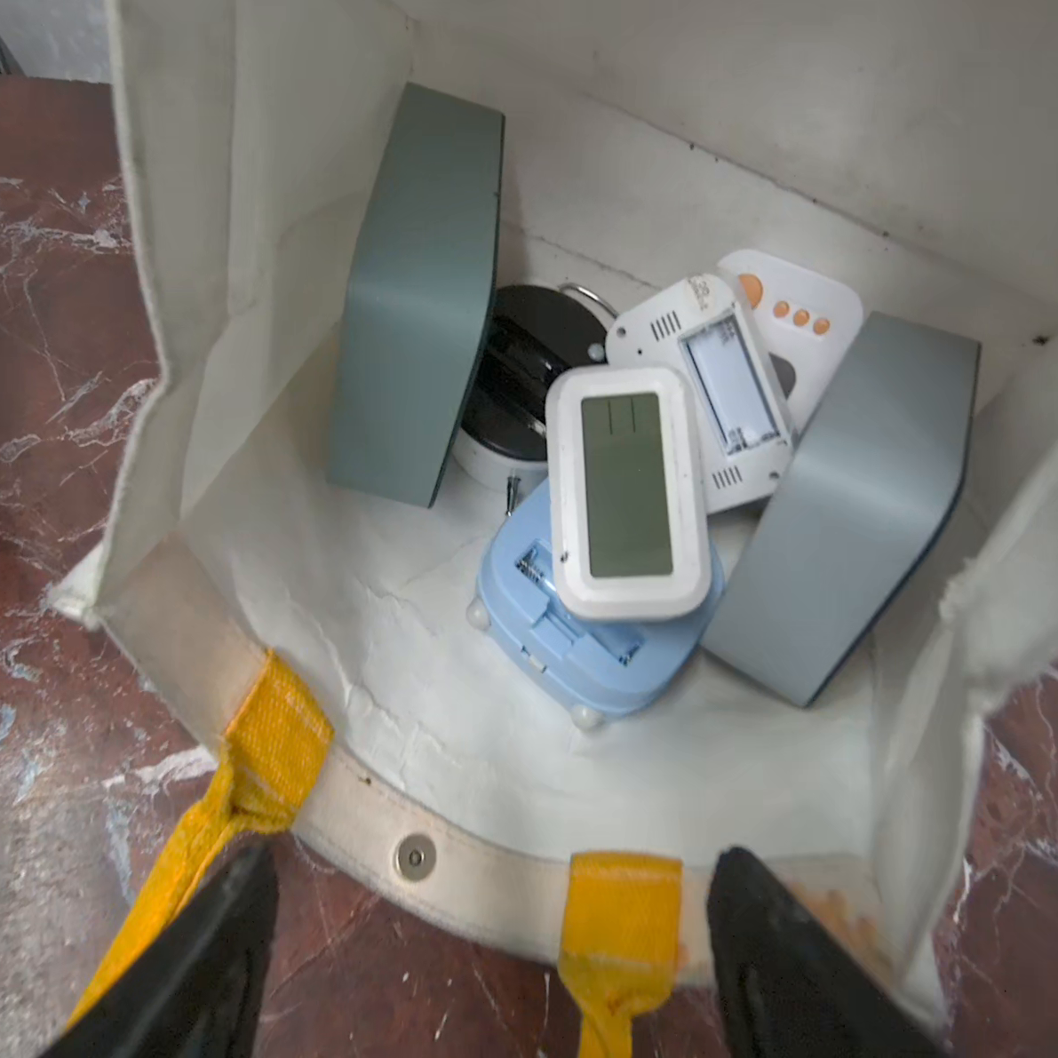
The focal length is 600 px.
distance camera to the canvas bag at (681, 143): 23.4 centimetres.
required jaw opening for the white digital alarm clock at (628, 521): 5.3 centimetres.
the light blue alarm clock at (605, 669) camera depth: 22.5 centimetres.
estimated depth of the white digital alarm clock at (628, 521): 21.2 centimetres.
